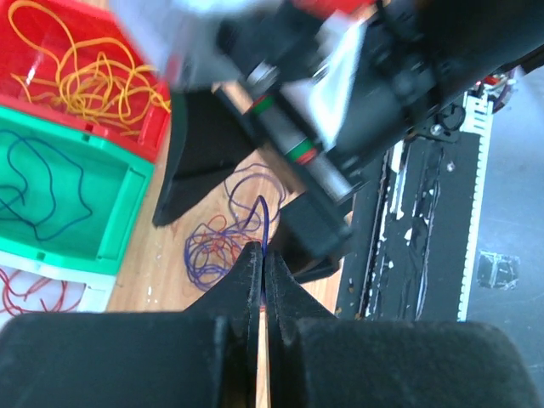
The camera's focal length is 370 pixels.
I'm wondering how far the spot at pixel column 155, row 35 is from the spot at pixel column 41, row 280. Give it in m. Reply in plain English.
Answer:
It's about 0.384 meters.
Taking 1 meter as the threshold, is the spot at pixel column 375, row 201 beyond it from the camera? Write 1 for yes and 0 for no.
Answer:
0
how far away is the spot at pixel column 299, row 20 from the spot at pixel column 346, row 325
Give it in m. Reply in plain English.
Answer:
Roughly 0.076 meters in a straight line.
